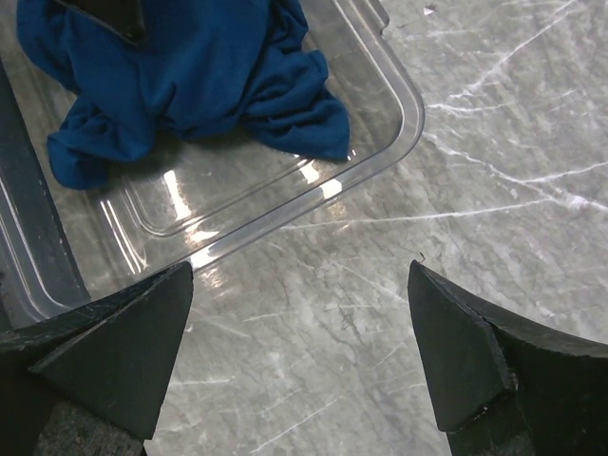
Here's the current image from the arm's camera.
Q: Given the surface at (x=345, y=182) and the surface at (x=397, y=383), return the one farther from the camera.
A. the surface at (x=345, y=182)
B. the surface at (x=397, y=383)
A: B. the surface at (x=397, y=383)
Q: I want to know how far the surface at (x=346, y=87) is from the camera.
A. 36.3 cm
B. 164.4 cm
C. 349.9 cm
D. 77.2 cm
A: A. 36.3 cm
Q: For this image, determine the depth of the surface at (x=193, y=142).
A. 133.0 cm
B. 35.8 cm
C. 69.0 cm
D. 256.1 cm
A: B. 35.8 cm
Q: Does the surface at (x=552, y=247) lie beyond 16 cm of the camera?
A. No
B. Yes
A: B. Yes
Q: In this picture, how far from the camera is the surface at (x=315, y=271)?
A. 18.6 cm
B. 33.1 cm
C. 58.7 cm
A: B. 33.1 cm
